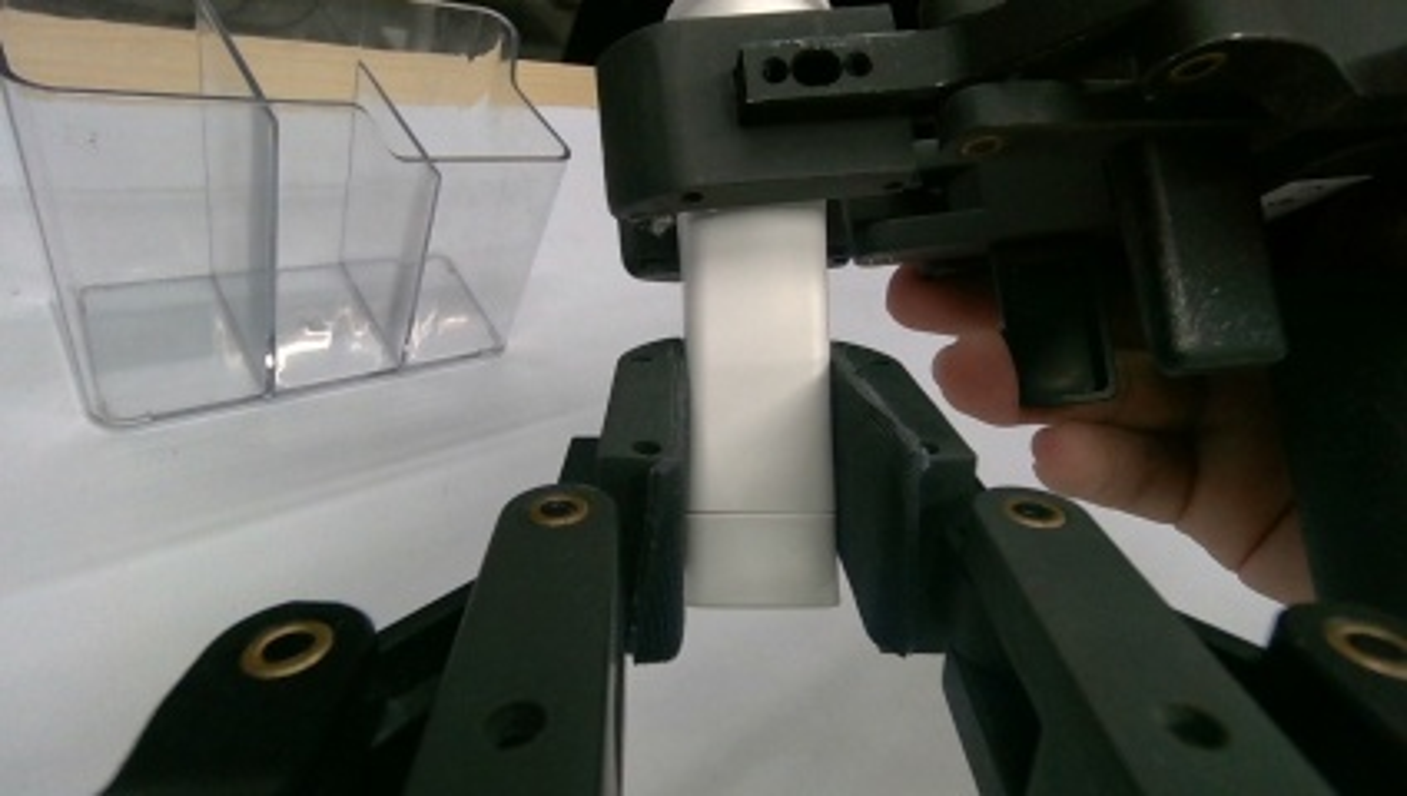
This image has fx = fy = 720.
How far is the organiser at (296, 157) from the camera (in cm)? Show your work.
True size ≈ 12.8 cm
Edge pixels: (37, 218), (547, 124)
Size in the image = √((547 - 37)² + (218 - 124)²) = 519 px
Distance from the camera = focal length · true size / size in the image = 720 · 12.8 / 519 = 17.8 cm
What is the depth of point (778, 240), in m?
0.093
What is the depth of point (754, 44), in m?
0.081
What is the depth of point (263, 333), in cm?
20.2
